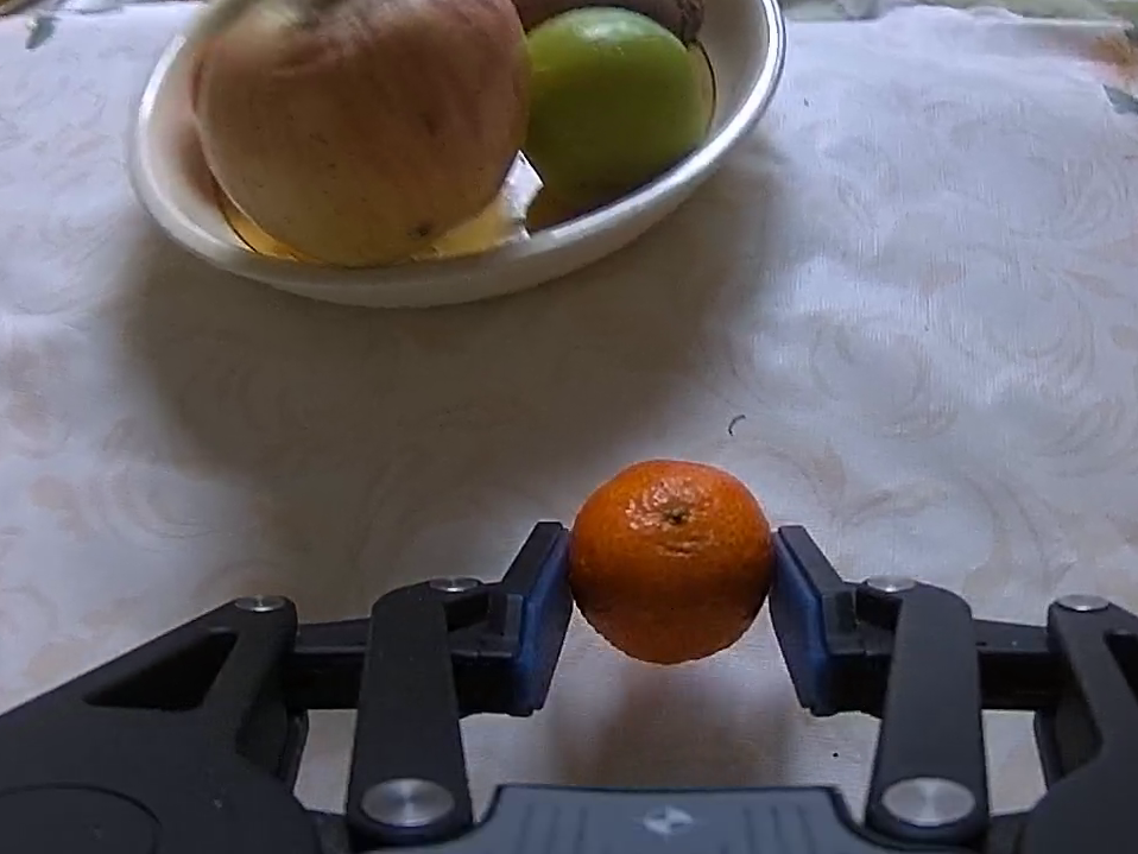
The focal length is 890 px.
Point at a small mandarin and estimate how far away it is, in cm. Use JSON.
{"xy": [671, 575], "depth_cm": 11.9}
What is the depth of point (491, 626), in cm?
9.8
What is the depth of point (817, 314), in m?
0.216
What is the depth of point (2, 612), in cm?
16.4
